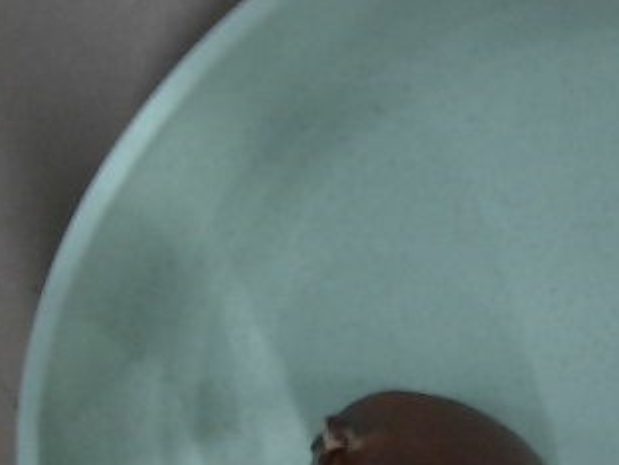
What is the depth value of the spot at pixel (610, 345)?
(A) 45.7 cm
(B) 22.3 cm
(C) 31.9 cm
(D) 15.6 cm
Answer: D
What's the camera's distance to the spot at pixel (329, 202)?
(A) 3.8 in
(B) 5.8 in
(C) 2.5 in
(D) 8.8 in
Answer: B
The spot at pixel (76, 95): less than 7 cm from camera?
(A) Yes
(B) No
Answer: B
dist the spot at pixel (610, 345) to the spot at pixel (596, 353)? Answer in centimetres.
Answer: 0.3 cm
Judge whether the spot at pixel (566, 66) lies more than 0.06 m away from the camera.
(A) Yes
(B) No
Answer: A
